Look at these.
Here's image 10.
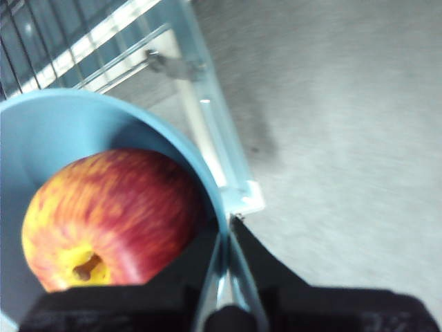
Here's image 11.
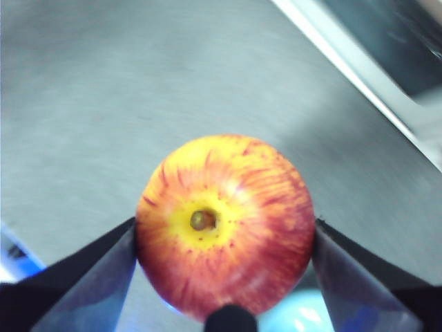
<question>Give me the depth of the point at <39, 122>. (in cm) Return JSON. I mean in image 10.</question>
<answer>{"estimate_cm": 13.6}</answer>
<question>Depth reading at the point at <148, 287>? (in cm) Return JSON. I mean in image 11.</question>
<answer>{"estimate_cm": 33.7}</answer>
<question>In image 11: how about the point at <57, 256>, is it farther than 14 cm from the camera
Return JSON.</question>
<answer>{"estimate": true}</answer>
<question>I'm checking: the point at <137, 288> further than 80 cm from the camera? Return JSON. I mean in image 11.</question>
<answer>{"estimate": false}</answer>
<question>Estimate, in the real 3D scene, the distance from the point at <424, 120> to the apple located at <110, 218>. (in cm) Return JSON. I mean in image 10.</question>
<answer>{"estimate_cm": 20.3}</answer>
